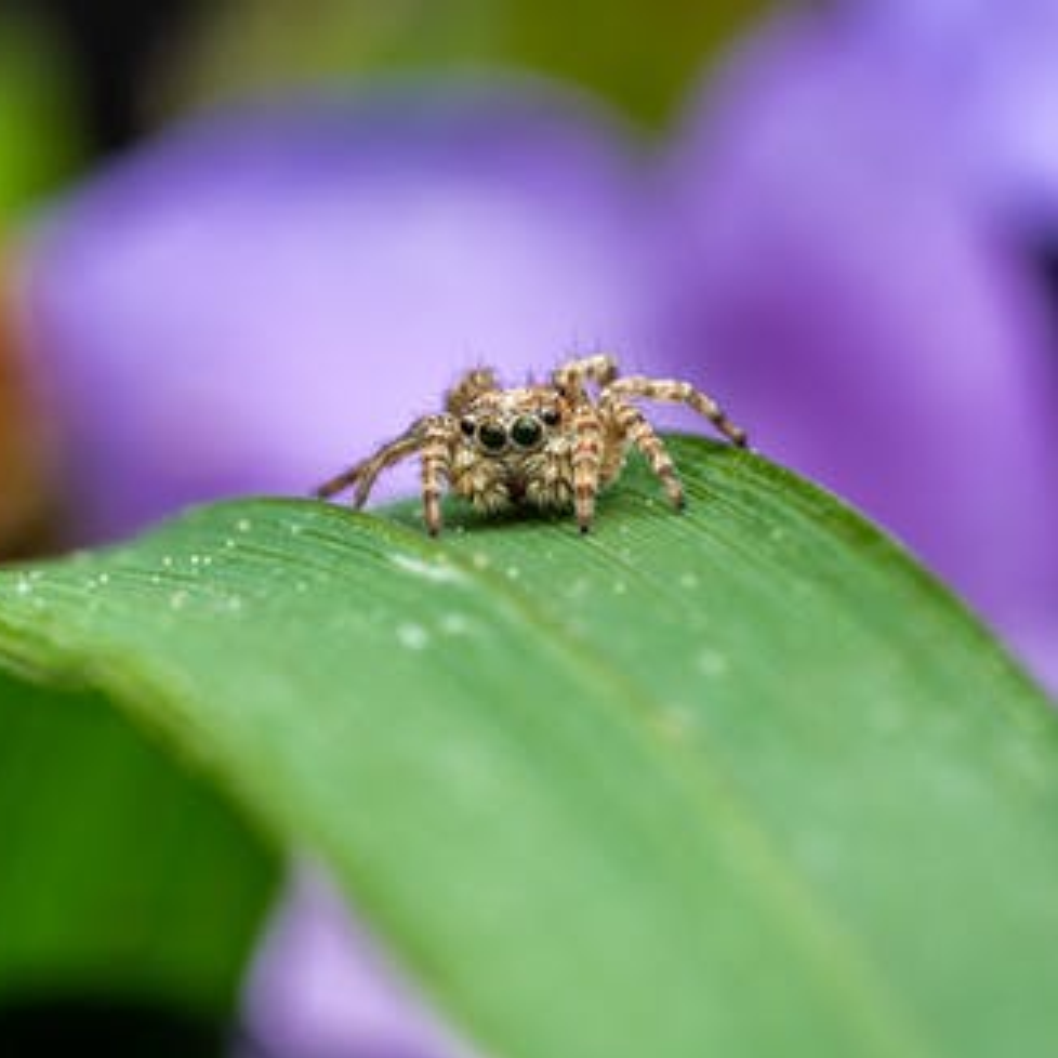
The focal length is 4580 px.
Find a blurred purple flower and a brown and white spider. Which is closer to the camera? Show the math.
Blurred purple flower: pixel (316, 287), depth ≈ 18.9 cm
Brown and white spider: pixel (537, 442), depth ≈ 10.2 cm
Compare the depths: 10.2 < 18.9
Closer to the camera: brown and white spider
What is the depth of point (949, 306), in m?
0.172
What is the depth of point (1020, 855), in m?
0.082
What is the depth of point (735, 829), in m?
0.082
